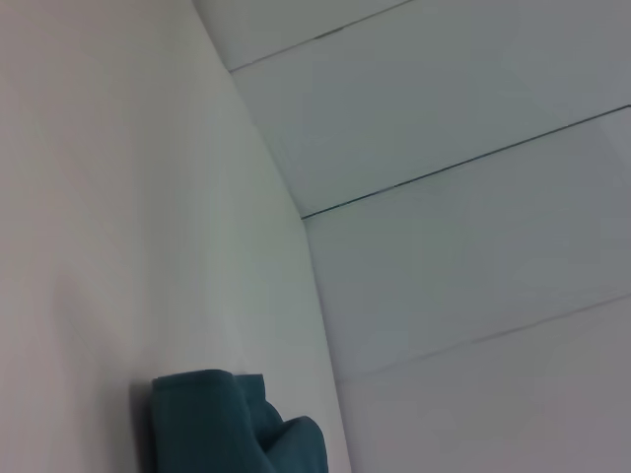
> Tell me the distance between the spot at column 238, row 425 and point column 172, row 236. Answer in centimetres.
21 cm
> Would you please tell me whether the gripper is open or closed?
Can't tell from this view
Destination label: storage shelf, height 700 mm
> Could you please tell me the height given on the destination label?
700 mm
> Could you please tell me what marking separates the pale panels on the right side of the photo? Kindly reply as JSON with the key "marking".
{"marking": "thin, roughly parallel lines"}
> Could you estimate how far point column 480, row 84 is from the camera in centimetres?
106 cm
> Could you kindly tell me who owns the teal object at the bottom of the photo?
Can't tell from the photo
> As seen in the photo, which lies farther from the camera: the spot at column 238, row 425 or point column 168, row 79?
point column 168, row 79
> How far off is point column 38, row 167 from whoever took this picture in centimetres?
33 cm
